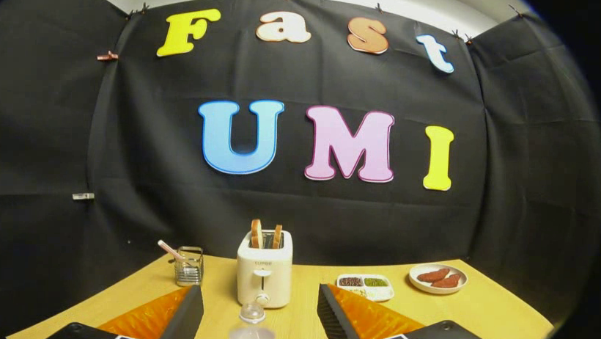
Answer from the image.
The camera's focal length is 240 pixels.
Question: does the surface at column 418, row 244 sit further than 23 in away from the lens
A) Yes
B) No
Answer: A

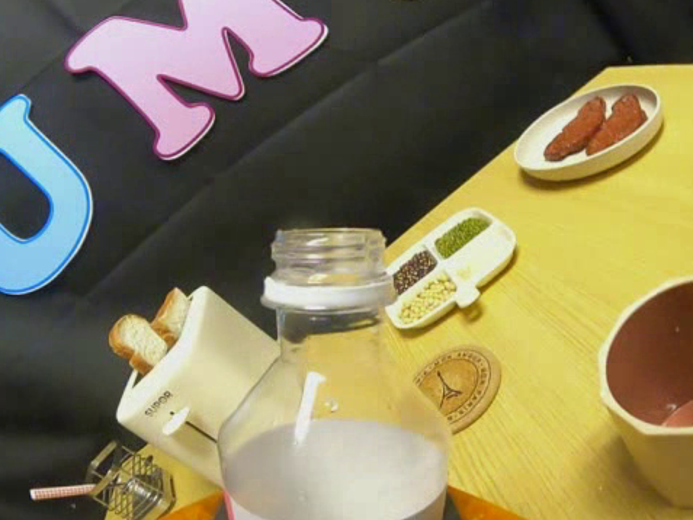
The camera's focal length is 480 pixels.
Question: does the surface at column 70, row 461 sit further than 20 in away from the lens
A) No
B) Yes
Answer: B

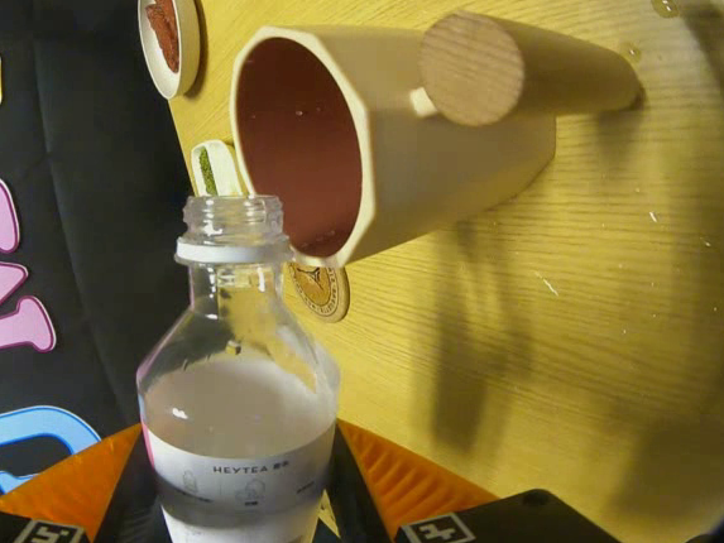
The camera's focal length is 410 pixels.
Question: does the bottle at column 238, row 419 sit further than 7 in away from the lens
A) Yes
B) No
Answer: B

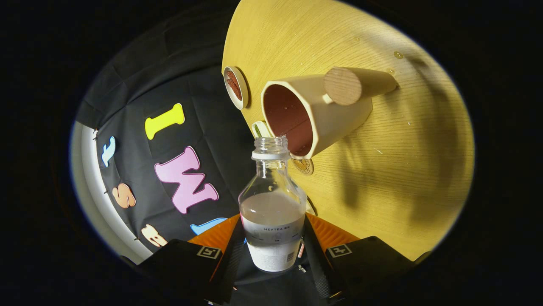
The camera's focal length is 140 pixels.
Question: does the surface at column 293, row 226 sit further than 3.1 in away from the lens
A) Yes
B) No
Answer: A

